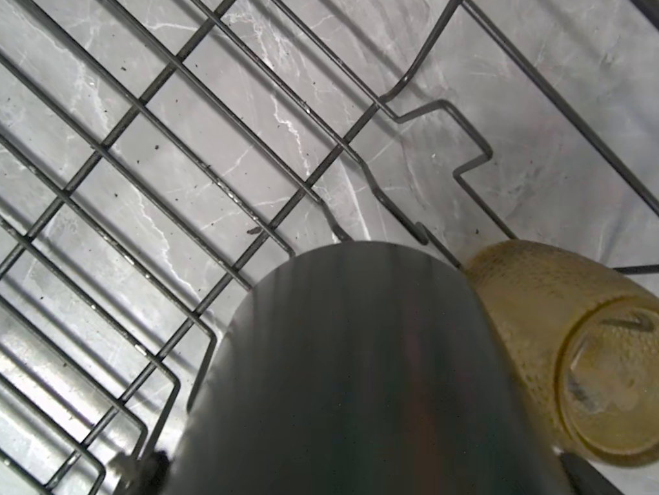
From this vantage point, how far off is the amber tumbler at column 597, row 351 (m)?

Roughly 0.126 m.

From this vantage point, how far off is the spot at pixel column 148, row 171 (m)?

Roughly 0.220 m.

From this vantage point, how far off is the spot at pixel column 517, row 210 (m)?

Roughly 0.224 m.

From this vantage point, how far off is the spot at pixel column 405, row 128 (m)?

Roughly 0.220 m.

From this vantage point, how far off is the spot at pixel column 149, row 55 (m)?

Roughly 0.216 m.

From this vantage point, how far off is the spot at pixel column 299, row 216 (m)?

Roughly 0.222 m.

